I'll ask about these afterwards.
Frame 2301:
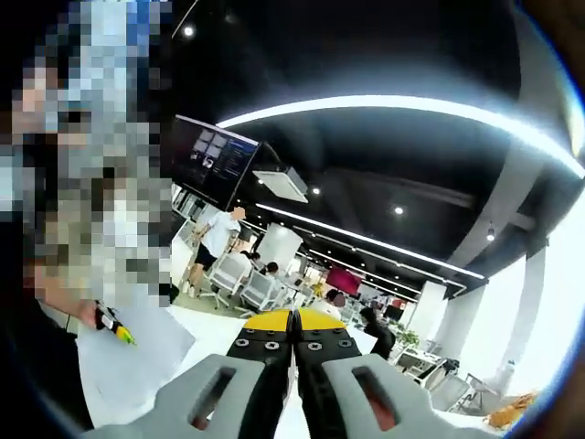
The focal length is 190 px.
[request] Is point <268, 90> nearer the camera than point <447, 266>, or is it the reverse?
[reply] point <268, 90>
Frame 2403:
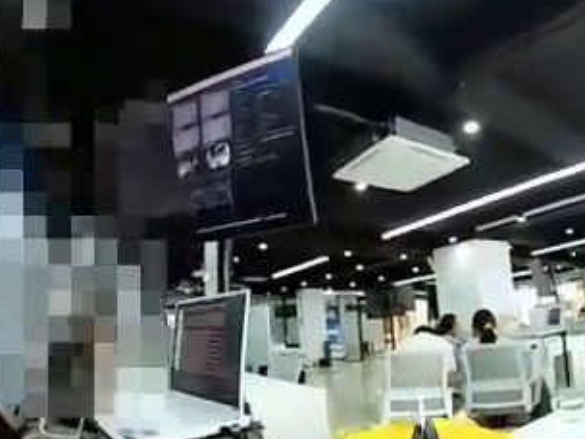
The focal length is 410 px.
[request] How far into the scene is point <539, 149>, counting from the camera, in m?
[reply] 3.56 m
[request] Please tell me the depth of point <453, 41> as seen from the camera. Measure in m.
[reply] 2.46 m
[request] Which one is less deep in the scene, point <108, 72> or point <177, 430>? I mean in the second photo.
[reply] point <177, 430>
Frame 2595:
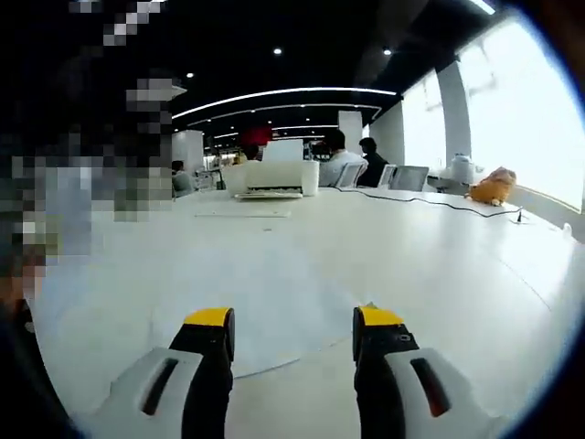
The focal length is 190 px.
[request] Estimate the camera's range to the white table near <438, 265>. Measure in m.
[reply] 0.22 m
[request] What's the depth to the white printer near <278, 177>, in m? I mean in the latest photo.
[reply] 0.80 m
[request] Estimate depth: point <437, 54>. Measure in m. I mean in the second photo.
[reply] 2.63 m
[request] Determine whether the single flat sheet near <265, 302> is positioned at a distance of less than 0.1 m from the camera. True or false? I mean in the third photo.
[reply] false
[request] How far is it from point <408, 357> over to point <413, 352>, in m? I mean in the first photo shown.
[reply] 0.14 m
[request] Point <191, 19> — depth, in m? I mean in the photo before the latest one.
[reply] 2.47 m
